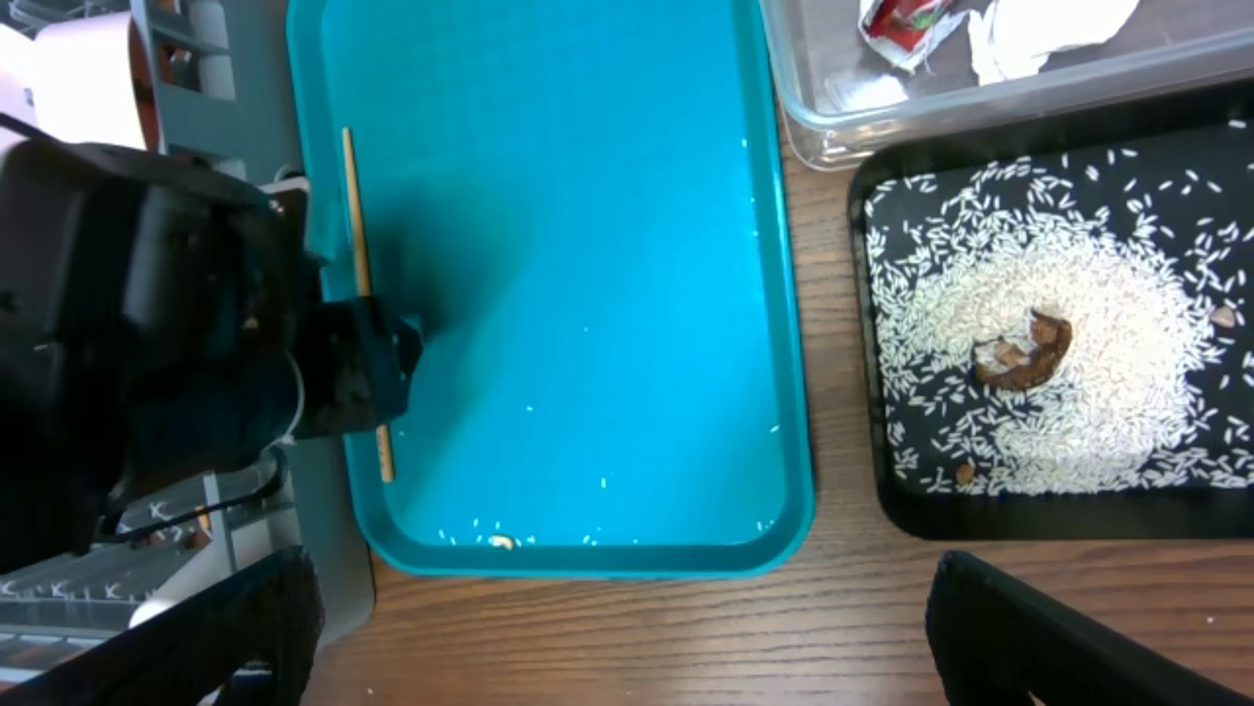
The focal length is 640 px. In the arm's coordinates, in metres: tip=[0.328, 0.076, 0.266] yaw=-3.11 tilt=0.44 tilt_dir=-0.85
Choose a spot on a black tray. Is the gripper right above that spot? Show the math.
Black tray: pixel (1196, 510)
Going straight down, the gripper lands at: (764, 370)
Error right in the picture: about 0.199 m
Error up in the picture: about -0.057 m
Picture right, in the arm's axes = (cos(yaw), sin(yaw)) = (cos(-3.11), sin(-3.11)) = (-1.000, -0.032)
Picture up, in the arm's axes = (-sin(yaw), cos(yaw)) = (0.032, -1.000)
Move = error right * picture right + error up * picture up = 0.199 * (-1.000, -0.032) + (-0.057) * (0.032, -1.000) = (-0.201, 0.051) m
Goal = tip + move = (0.328, 0.076) + (-0.201, 0.051) = (0.127, 0.127) m
Distance to move = sqrt((-0.201)^2 + 0.051^2) = 0.207 m
Lined up (within 0.02 m)? 0.207 >= 0.02, so no
